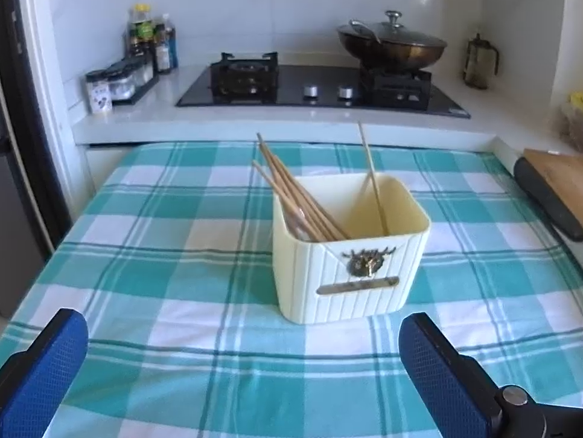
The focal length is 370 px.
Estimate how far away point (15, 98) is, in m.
0.732
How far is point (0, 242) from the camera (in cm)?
102.5
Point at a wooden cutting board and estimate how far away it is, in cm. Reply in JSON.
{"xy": [557, 170], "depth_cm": 54.3}
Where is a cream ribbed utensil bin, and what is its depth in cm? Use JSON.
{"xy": [323, 281], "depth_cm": 37.7}
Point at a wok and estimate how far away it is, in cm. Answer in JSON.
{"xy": [383, 46], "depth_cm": 82.6}
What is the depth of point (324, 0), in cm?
112.2
